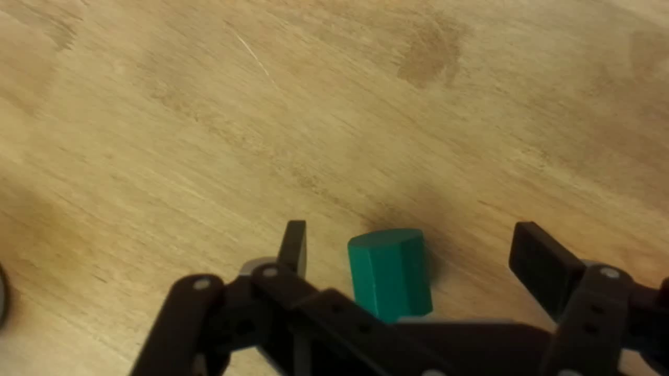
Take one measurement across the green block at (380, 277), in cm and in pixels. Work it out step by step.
True size ≈ 3.6 cm
Endpoints: (352, 281), (427, 271)
Apparent size = √((427 - 352)² + (281 - 271)²) = 76 px
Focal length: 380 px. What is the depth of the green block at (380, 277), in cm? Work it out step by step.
Distance from the camera = focal length × true size / apparent size = 380 × 3.6 / 76 = 18.0 cm
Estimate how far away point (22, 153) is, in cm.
24.4
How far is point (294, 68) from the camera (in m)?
0.21
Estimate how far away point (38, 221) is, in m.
0.25
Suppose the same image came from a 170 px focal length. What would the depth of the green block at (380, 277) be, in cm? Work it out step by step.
Distance from the camera = focal length × true size / apparent size = 170 × 3.6 / 76 = 8.1 cm
